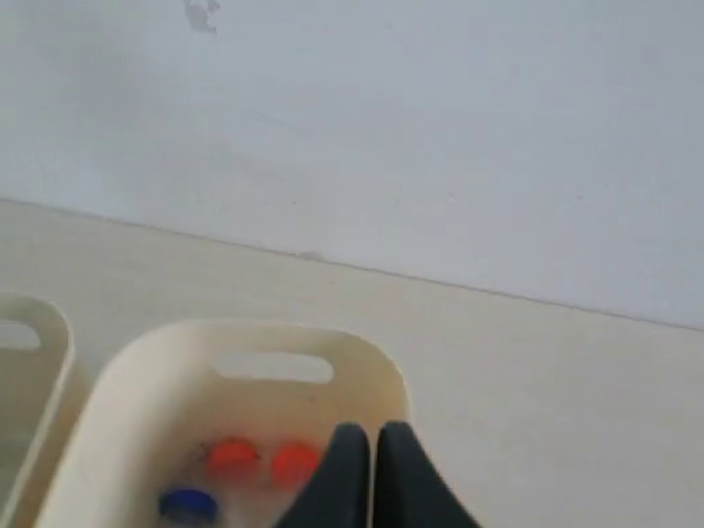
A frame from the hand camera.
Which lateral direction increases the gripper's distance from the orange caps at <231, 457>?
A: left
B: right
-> B
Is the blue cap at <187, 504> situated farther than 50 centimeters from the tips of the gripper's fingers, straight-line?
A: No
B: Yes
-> A
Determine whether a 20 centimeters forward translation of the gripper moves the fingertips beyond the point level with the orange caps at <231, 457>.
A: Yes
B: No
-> B
